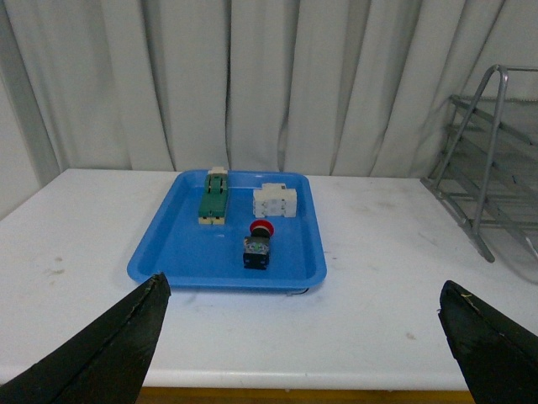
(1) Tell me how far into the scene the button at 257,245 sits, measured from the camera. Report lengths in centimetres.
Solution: 47.5 cm, roughly.
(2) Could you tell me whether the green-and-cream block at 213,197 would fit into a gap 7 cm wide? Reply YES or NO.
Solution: YES
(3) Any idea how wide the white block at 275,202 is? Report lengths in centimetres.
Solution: Maybe 7.6 cm.
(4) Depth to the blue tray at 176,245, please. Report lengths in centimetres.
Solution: Depth: 52.6 cm.
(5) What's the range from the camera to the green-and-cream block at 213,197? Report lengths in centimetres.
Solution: It's roughly 60.3 cm from the lens.
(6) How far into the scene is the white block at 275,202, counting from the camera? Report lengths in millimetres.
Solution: Maybe 589 mm.
